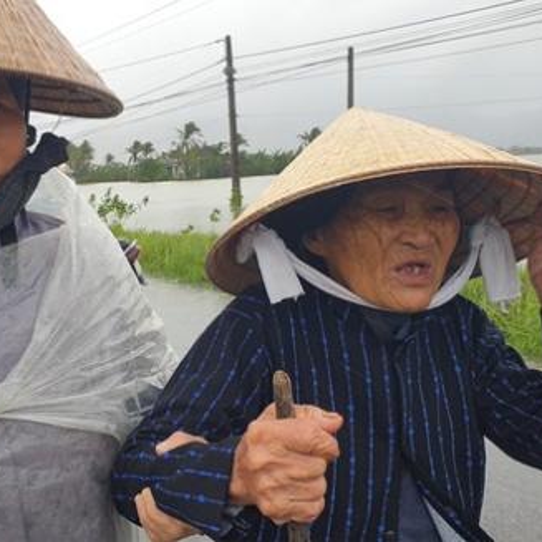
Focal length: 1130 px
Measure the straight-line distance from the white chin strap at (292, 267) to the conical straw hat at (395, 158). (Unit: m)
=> ~0.17 m
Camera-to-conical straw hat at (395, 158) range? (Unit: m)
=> ~1.24 m
